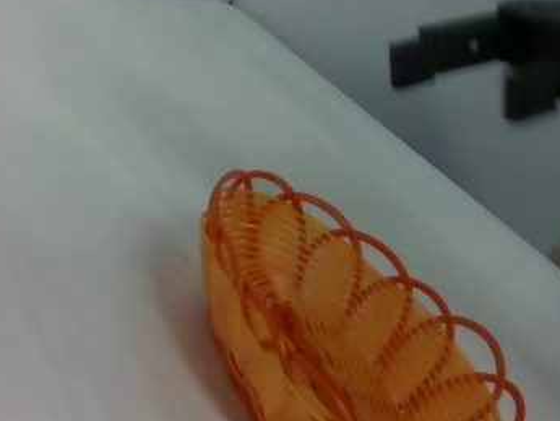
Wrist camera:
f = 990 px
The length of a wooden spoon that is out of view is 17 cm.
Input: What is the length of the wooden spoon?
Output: The wooden spoon is 17 cm long.
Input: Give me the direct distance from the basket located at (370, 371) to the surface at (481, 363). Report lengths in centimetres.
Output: ~13 cm
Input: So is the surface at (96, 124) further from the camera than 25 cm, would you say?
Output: yes
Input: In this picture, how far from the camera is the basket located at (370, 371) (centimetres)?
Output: ~44 cm
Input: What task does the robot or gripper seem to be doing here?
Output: It seems to be moving near a basket on a pale surface, perhaps to pick it up or to put something in it.
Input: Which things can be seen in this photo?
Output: An orange basket with looped edges, a pale surface, and dark gripper parts at the upper right are in view.
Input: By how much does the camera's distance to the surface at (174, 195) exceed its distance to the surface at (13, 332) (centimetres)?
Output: ~16 cm
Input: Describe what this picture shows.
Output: A slightly blurry close view shows an orange woven-looking basket with a looped rim on a whitish surface, with dark gripper parts reaching in from the upper right.
